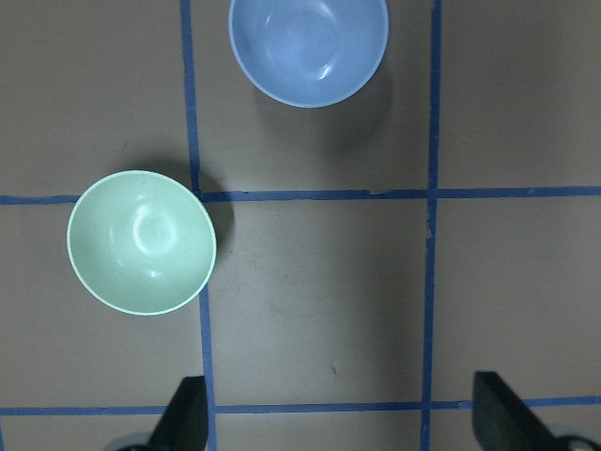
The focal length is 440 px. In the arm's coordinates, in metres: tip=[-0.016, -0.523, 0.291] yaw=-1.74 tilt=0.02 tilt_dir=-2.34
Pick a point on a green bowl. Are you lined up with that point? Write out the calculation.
Green bowl: at (143, 246)
Spot straight below the gripper: (312, 246)
Gap right in the picture ≈ -0.173 m
Gap up in the picture ≈ 0.006 m
Picture right, in the arm's axes = (cos(yaw), sin(yaw)) = (cos(-1.74), sin(-1.74)) = (-0.168, -0.986)
Picture up, in the arm's axes = (-sin(yaw), cos(yaw)) = (0.986, -0.168)
Move = gap right × picture right + gap up × picture up = -0.173 × (-0.168, -0.986) + 0.006 × (0.986, -0.168) = (0.035, 0.170) m
New position = tip + move = (-0.016, -0.523) + (0.035, 0.170) = (0.019, -0.353) m
Length of the move = √(0.035² + 0.170²) = 0.174 m
Lined up (within 0.02 m)? 0.174 ≥ 0.02, so no
